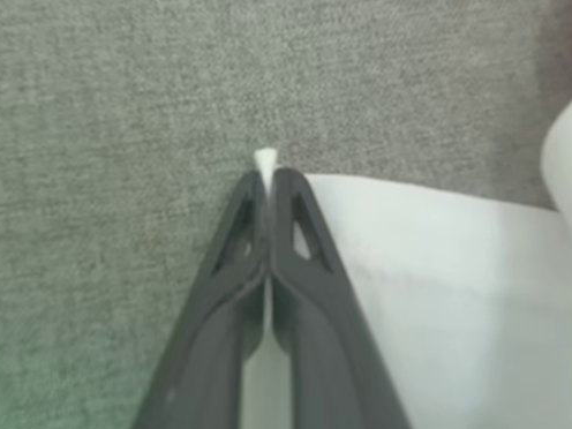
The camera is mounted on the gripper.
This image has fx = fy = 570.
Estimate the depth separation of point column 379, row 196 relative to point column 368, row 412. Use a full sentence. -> The offset in depth of point column 379, row 196 relative to point column 368, row 412 is 3.4 centimetres.
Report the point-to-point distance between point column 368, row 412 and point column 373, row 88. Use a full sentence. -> The Euclidean distance from point column 368, row 412 to point column 373, row 88 measures 6.0 centimetres.
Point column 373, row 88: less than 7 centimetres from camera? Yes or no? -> no
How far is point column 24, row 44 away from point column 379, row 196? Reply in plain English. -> Straight-line distance, point column 24, row 44 to point column 379, row 196: 6.7 centimetres.
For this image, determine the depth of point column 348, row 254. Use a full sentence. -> From the viewpoint of this photo, point column 348, row 254 is 9.6 centimetres away.
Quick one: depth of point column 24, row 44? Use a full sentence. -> Point column 24, row 44 appears at a camera distance of 9.2 centimetres.
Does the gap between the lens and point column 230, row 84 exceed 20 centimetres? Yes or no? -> no
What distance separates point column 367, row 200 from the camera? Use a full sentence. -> From where the picture was taken, point column 367, row 200 is about 9.8 centimetres away.
